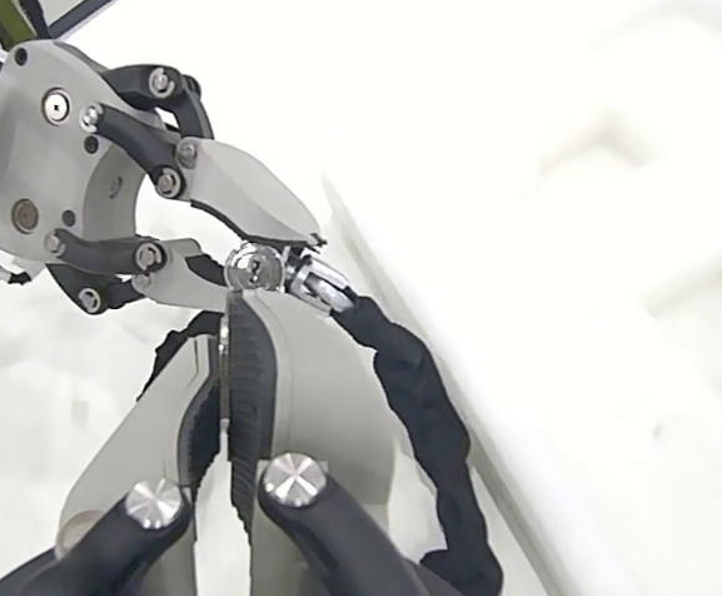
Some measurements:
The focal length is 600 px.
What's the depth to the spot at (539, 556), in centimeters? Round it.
23
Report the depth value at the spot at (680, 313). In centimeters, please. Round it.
25
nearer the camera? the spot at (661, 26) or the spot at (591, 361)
spot at (591, 361)
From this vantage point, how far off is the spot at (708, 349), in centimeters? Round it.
24
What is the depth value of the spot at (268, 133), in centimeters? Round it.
38
